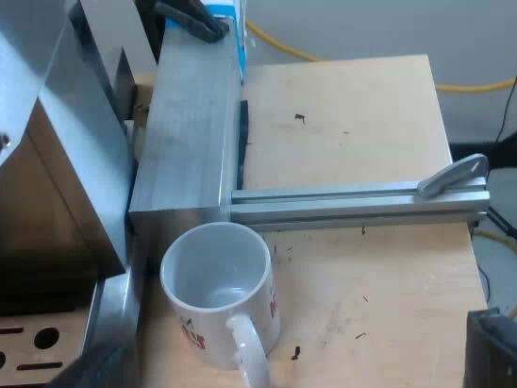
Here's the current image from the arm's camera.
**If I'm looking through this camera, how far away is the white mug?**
Its depth is about 47.8 cm.

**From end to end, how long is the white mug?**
Around 11.9 cm, longest side.

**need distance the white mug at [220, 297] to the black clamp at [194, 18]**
That's roughly 33.6 cm.

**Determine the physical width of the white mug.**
I'd put it at 7.5 cm.

